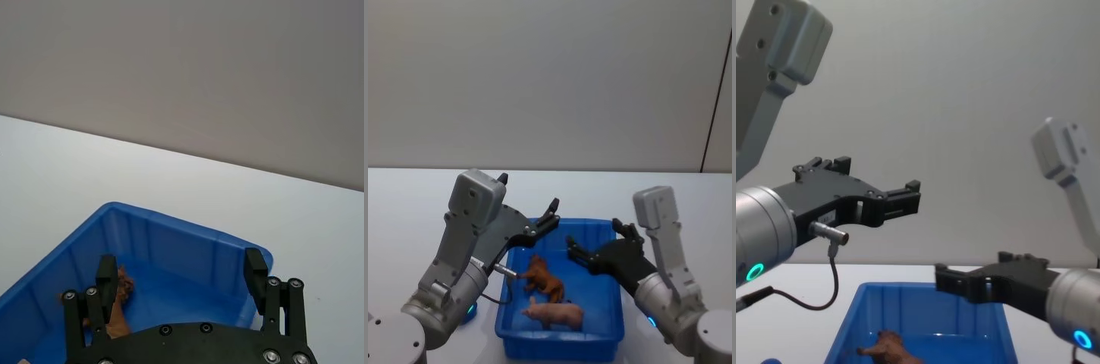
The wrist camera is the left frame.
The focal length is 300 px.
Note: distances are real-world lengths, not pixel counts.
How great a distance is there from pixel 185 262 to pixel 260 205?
171mm

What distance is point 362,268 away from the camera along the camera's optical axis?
342 millimetres

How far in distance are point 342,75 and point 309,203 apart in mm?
176

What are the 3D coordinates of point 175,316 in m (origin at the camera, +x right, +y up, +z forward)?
(-0.006, -0.130, 0.291)

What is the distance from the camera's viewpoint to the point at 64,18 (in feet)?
1.752

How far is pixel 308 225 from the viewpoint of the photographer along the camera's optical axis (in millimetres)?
401

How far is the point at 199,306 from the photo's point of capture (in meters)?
0.299

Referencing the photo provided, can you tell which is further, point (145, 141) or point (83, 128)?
point (83, 128)

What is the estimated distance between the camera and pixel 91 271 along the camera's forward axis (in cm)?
31.3

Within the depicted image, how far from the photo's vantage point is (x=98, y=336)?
12.4 cm

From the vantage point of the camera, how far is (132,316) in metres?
0.291

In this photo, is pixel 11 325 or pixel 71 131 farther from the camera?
pixel 71 131

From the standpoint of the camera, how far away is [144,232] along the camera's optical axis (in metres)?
0.318

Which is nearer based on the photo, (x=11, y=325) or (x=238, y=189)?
(x=11, y=325)

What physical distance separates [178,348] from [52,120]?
2.232 ft

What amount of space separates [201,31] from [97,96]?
0.252 metres

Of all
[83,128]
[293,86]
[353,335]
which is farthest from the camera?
[83,128]

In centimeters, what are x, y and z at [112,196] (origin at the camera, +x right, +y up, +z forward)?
(-10.5, -2.2, 45.8)

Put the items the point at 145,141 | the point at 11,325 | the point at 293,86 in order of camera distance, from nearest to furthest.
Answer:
the point at 11,325 → the point at 293,86 → the point at 145,141

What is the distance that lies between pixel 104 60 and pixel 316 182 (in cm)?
42.2

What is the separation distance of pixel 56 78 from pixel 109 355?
62.6 cm

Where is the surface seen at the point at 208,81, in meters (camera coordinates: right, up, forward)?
(0.042, 0.160, 0.481)

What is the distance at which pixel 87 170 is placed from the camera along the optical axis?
1.707ft
